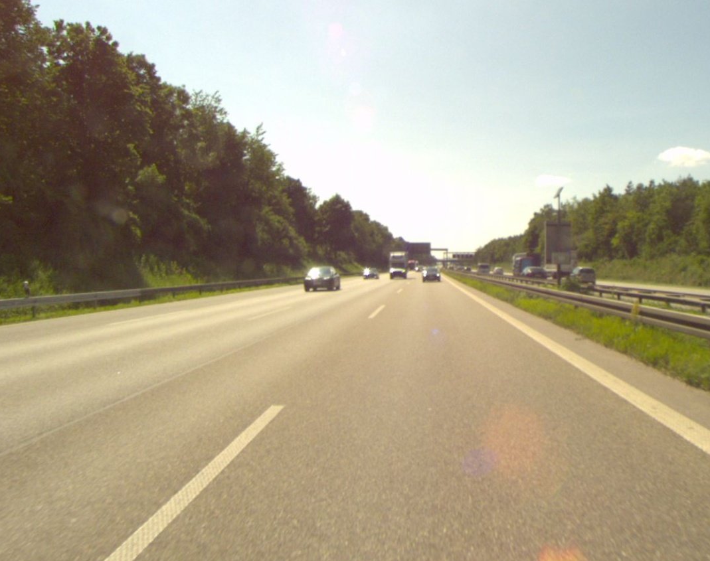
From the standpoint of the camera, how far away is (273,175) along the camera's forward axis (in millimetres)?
69093

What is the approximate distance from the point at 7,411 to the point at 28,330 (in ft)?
39.7

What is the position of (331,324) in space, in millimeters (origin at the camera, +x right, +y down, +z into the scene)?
(-556, 1269, 17567)

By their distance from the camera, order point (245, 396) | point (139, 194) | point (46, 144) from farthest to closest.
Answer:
point (139, 194)
point (46, 144)
point (245, 396)

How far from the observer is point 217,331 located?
54.9 feet

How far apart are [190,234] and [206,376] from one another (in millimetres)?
45823

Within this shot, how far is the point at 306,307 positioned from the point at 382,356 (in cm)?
1469

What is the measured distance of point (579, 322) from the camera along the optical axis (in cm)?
1329

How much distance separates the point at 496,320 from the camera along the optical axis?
17054 millimetres

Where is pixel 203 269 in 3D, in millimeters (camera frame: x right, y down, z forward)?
(-11500, -860, 48840)

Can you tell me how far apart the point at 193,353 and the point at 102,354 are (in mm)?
1903

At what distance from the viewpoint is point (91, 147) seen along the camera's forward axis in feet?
142

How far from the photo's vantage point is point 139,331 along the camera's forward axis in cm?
1732

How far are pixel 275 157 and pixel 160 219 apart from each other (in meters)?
21.4

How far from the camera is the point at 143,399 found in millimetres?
8310

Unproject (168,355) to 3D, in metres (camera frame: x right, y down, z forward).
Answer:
(-3.60, 1.48, 12.43)

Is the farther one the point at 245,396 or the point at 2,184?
the point at 2,184

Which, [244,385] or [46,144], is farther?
[46,144]

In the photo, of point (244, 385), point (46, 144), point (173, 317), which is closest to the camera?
point (244, 385)

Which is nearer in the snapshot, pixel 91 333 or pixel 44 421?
pixel 44 421

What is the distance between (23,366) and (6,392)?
2.81 m

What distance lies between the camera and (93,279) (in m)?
34.3

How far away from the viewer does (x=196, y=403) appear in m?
7.93
